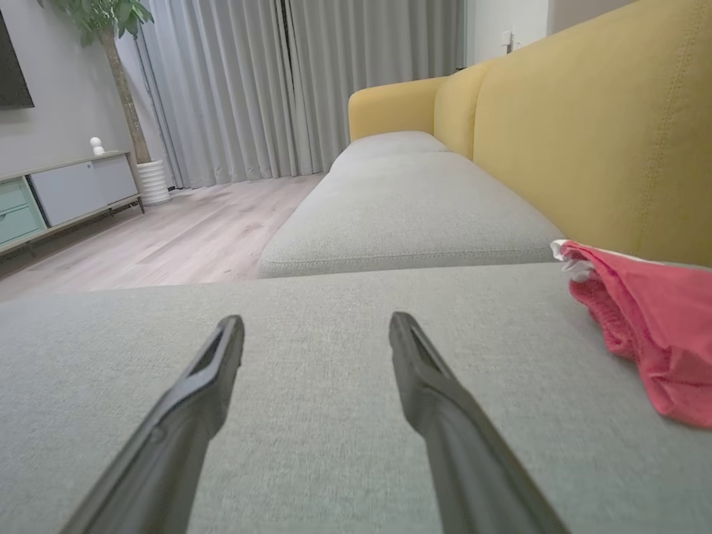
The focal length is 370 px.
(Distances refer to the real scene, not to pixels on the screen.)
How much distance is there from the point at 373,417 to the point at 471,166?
1.106 m

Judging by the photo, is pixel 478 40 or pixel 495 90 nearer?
pixel 495 90

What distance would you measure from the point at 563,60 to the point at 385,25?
2.952m

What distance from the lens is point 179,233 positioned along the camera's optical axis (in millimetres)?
2167

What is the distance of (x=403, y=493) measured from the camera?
191mm

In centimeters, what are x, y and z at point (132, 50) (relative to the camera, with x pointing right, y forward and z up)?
(-211.3, 334.9, 206.7)

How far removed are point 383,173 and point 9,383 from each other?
1.002 meters

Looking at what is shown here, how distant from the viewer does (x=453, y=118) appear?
1.854 meters

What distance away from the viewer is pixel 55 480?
0.653 feet

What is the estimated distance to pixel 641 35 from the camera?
547 millimetres

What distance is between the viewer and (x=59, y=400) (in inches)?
10.40

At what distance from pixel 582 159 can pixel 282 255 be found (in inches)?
21.17

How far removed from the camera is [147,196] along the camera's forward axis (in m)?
3.059

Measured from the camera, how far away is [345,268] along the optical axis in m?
0.643

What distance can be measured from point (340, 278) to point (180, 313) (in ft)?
0.637

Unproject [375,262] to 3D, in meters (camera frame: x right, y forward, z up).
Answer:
(0.032, 0.637, 0.007)

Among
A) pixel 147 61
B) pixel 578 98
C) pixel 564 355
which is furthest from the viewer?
pixel 147 61

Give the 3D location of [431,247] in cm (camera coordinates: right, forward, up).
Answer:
(12.3, 63.3, 3.1)

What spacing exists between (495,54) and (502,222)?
81.76 inches

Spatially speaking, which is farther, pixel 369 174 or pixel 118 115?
pixel 118 115

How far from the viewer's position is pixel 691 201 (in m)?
0.522

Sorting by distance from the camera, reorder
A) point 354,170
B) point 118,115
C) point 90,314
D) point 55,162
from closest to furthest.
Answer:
1. point 90,314
2. point 354,170
3. point 55,162
4. point 118,115

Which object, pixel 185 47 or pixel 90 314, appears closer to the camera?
pixel 90 314
